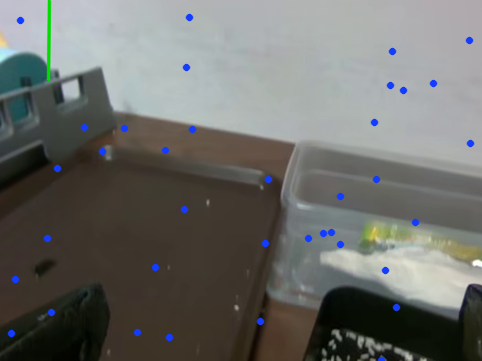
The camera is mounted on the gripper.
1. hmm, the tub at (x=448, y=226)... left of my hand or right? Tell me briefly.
Right, as far as I can tell.
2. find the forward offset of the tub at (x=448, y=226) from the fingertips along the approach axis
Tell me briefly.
Around 265 mm to go.
